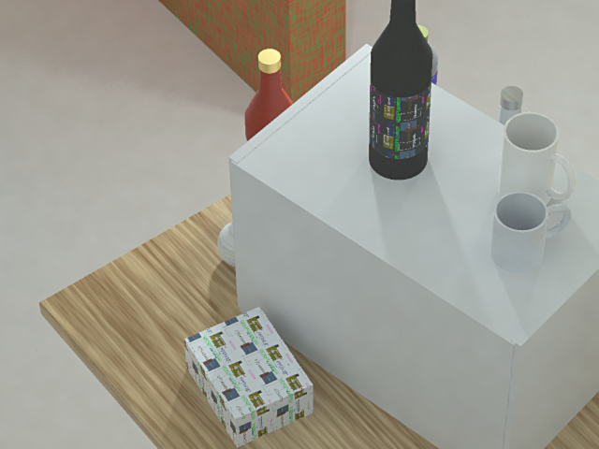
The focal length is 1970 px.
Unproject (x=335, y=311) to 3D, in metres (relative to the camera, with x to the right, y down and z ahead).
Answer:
(0.047, 0.114, 2.584)

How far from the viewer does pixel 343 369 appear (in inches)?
104.89

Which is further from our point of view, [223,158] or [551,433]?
[223,158]

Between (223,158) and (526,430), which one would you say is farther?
(223,158)

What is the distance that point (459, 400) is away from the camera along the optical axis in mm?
2503

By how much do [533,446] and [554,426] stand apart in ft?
0.150

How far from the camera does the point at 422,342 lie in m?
2.479

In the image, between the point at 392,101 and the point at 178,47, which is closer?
the point at 392,101

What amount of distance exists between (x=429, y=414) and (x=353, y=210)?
0.303 m

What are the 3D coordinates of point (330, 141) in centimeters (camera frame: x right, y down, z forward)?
(4.1, -10.8, 255.9)

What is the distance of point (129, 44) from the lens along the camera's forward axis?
4.473 m

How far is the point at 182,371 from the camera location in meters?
2.704

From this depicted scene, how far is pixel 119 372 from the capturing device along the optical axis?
2.705m

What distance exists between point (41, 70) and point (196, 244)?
1669 millimetres

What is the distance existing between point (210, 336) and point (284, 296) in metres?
0.115

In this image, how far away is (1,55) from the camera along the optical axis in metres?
4.456

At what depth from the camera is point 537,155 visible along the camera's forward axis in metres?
2.397

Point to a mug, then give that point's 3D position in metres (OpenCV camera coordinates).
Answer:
[533, 157], at (0.285, -0.082, 2.398)
